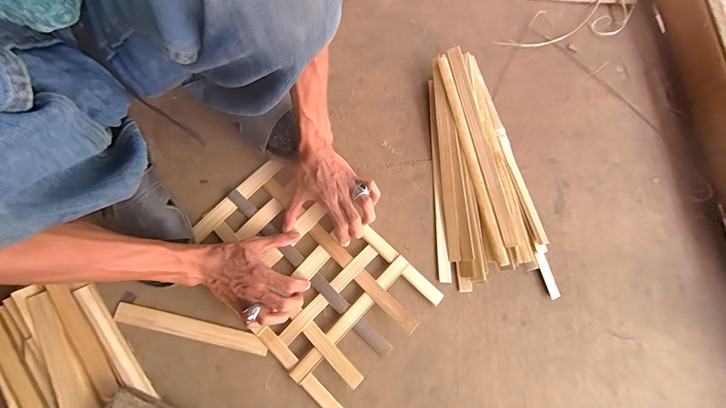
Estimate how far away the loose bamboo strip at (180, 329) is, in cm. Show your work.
Endpoints: (114, 312), (267, 348)
True size ≈ 22.8 cm
Apparent size = √((267 − 114)² + (348 − 312)²) = 157 px
Focal length ≈ 320 px
Depth = focal length × true size / apparent size = 320 × 22.8 / 157 = 46.5 cm
